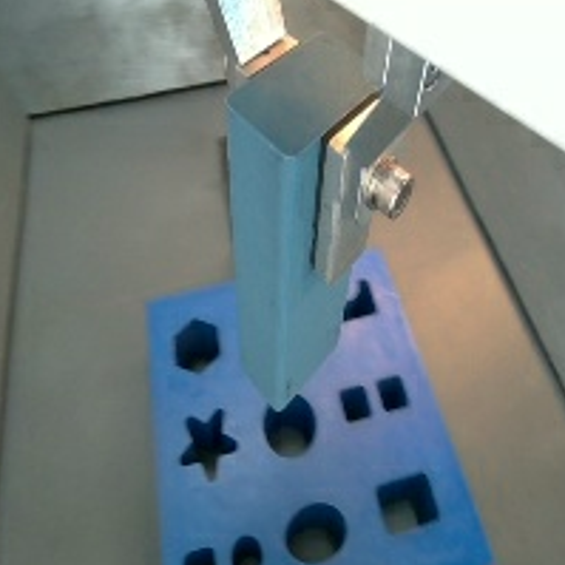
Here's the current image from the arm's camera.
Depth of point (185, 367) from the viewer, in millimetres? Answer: It's 419 mm away.
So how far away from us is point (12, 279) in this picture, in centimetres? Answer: 47.4 cm or so.
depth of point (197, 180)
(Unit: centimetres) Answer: Estimated at 55.2 cm.
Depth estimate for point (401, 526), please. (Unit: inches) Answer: 14.1 in.
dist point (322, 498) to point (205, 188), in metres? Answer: That's roughly 0.326 m.
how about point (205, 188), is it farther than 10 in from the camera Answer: Yes.
